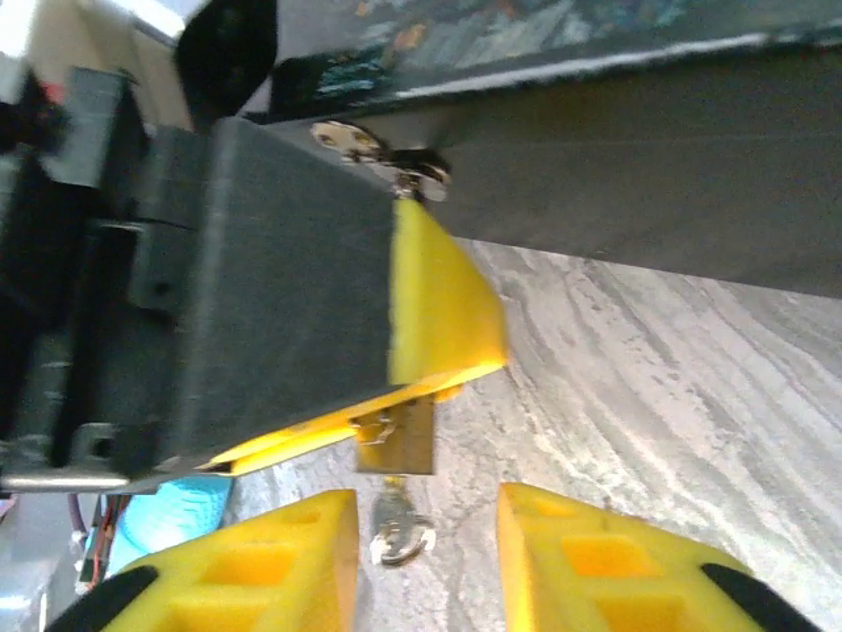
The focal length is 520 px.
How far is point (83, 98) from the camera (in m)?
0.08
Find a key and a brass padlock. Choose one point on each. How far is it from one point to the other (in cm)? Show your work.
Key: at (399, 533), depth ~ 10.6 cm
Brass padlock: at (395, 441), depth ~ 10.5 cm
Difference in the image plane ~ 2.0 cm
Depth difference = 10.6 - 10.5 = 0.1 cm
Distance = sqrt(difference in the image plane**2 + depth difference**2) = sqrt(2.0**2 + 0.1**2) = 2.0 cm
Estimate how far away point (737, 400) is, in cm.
11.6
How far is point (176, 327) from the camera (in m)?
0.08
